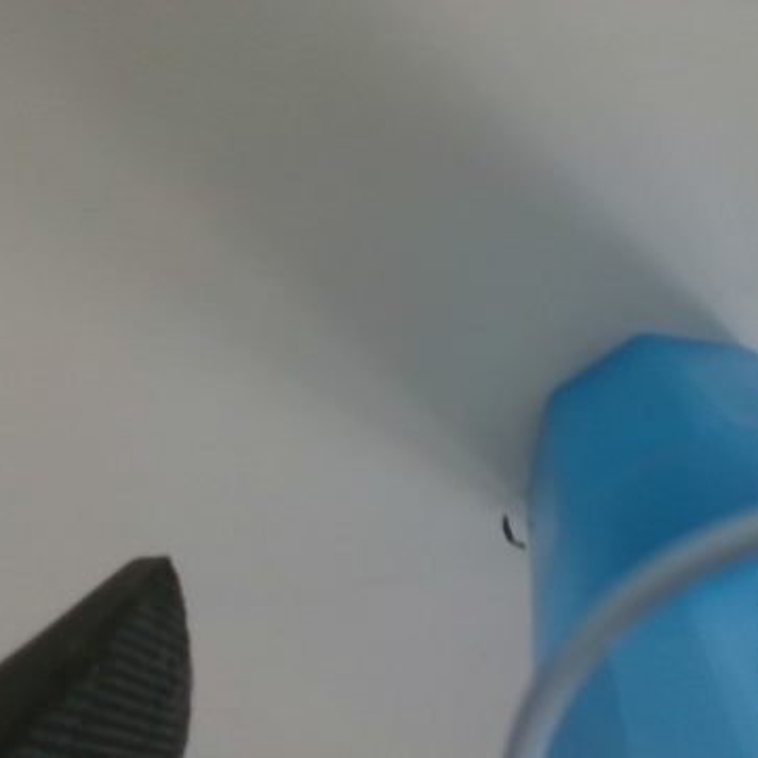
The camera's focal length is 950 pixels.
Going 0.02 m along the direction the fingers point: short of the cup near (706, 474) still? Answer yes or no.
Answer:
yes
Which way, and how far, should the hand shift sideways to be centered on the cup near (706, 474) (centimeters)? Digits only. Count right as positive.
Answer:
3.9
